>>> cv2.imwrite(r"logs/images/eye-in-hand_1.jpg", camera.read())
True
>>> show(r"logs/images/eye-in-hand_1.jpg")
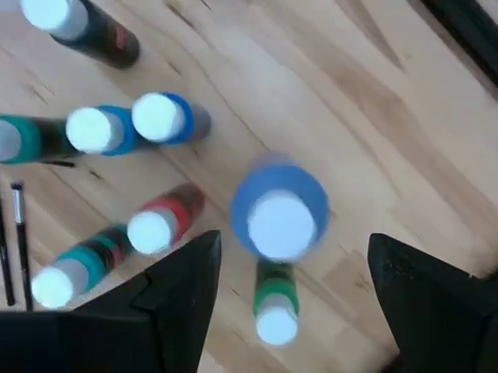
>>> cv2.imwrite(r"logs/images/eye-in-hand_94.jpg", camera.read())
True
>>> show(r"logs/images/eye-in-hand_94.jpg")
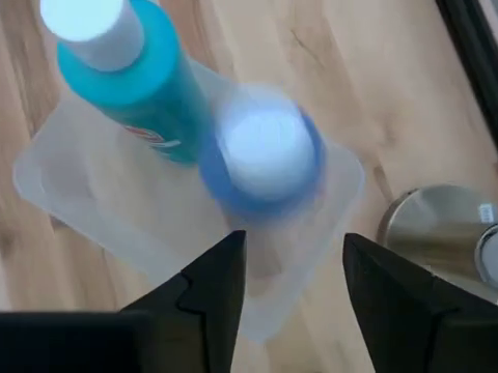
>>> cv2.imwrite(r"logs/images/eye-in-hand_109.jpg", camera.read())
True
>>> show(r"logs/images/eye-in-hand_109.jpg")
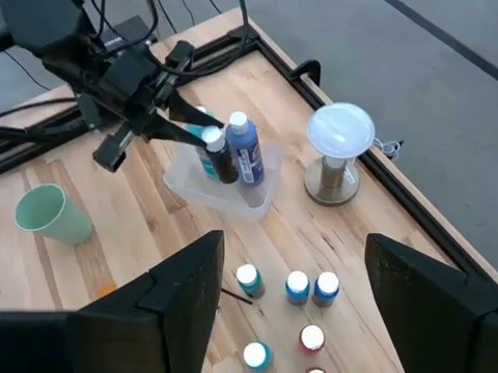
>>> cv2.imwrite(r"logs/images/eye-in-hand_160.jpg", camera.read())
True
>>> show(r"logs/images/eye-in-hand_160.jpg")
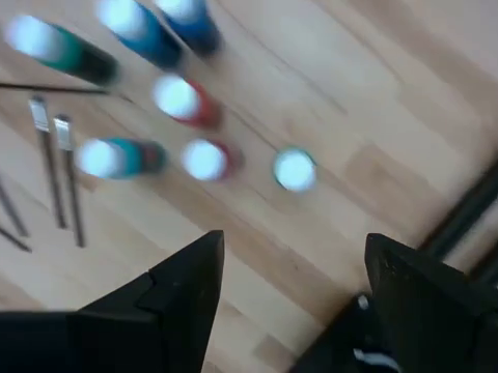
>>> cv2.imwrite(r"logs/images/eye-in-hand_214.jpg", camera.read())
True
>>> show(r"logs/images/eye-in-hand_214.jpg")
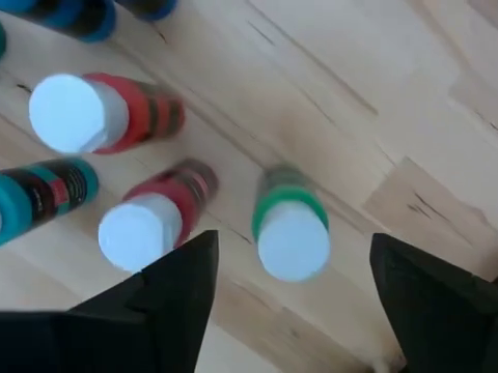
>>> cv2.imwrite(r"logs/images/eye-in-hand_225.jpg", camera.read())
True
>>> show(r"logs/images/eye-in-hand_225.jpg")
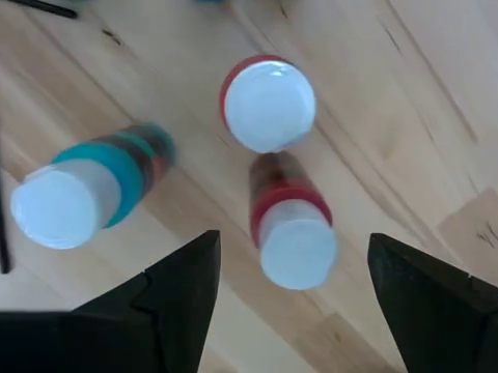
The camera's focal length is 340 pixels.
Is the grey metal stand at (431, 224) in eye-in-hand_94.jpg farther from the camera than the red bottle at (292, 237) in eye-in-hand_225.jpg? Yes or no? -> Yes.
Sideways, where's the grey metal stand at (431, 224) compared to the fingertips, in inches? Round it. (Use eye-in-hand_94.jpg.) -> Right 4 inches.
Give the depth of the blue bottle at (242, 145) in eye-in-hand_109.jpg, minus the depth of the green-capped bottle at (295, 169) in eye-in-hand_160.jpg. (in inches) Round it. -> 11 inches.
